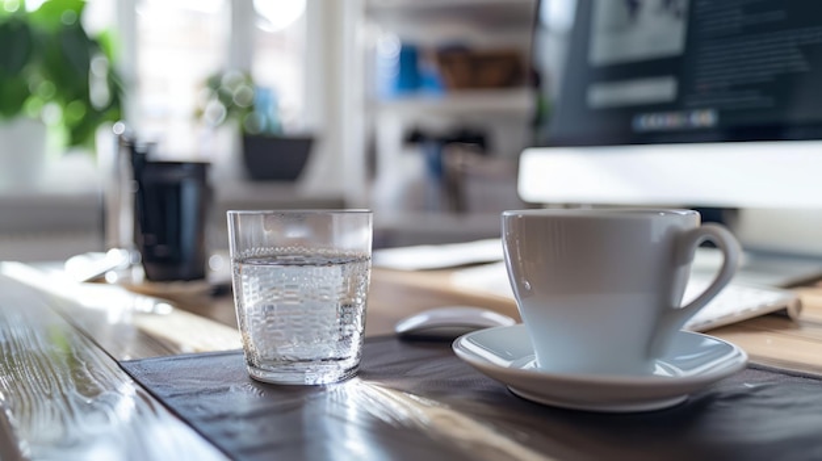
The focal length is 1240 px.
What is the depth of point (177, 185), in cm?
109.6
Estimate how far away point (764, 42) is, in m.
1.028
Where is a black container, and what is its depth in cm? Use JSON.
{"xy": [171, 218], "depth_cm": 109.3}
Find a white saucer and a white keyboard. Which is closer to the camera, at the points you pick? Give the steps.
White saucer: at (600, 388), depth ≈ 56.6 cm
White keyboard: at (704, 321), depth ≈ 79.3 cm
Compare the depths: 56.6 < 79.3
Closer to the camera: white saucer
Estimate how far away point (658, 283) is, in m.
0.607
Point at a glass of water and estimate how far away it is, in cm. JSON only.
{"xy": [301, 292], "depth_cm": 67.2}
